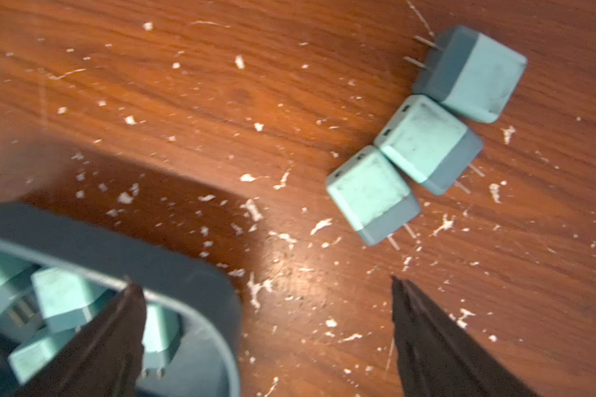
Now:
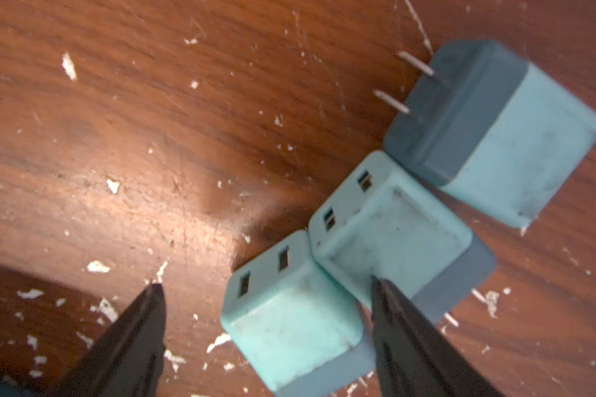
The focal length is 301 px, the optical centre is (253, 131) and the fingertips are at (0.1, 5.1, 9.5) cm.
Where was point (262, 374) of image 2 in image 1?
[352, 219]
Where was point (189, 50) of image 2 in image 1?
[302, 48]
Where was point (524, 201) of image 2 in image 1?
[491, 104]
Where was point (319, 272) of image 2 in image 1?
[382, 156]
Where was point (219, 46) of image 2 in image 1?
[318, 45]
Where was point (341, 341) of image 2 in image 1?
[398, 194]
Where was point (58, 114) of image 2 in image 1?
[231, 88]
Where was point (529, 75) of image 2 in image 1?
[480, 38]
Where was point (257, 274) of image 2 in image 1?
[344, 168]
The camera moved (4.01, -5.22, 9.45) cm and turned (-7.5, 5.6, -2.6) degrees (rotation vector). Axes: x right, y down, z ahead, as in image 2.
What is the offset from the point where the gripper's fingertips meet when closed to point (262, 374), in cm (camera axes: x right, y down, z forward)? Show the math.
Match in image 1: (352, 219)
Lens distortion: small
Corrected for the turn = (352, 219) rotated by (7.5, -5.6, 2.6) degrees = (315, 179)
Disparity in y = 179 - 374 = -195 px
Pixels from centre = 179 - 131 = 48 px
Depth = (focal length * move down - pixels from centre * move ahead) / disparity = (301 * (-5.22) - 48 * 9.45) / (-195) = (-1571.22 - 453.6) / (-195) = -2024.82 / (-195) = 10.4 cm
Right of the camera ≈ 0.3 cm
Down from the camera ≈ 7.9 cm
From the fingertips = (right, down, depth) - fingertips = (0.3, 7.9, 10.4) - (0.1, 5.1, 9.5) = (0.2, 2.8, 0.9) cm
Is that point where the fingertips would close? no
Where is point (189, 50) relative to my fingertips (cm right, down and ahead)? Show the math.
Match in image 1: (302, 48)
Lens distortion: small
Corrected for the turn = (302, 48) rotated by (7.5, -5.6, 2.6) degrees = (278, 7)
Disparity in x = 278 - 189 = 89 px
Pixels from centre = 278 - 253 = 25 px
Depth = (focal length * move right - pixels from centre * move ahead) / disparity = (301 * 4.01 - 25 * 9.45) / 89 = (1207.01 - 236.25) / 89 = 970.76 / 89 = 10.9 cm
Right of the camera ≈ -2.3 cm
Down from the camera ≈ -2.7 cm
From the fingertips = (right, down, depth) - fingertips = (-2.3, -2.7, 10.9) - (0.1, 5.1, 9.5) = (-2.4, -7.8, 1.4) cm
Is that point where the fingertips would close? no
